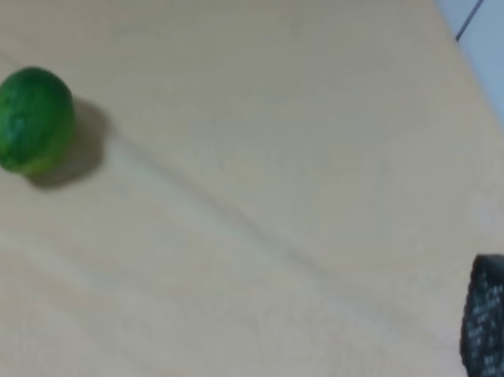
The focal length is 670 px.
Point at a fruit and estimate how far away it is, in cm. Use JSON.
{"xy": [31, 110], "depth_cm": 47.5}
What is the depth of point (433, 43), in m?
0.606
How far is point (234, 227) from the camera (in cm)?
51.1
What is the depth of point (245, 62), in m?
0.585
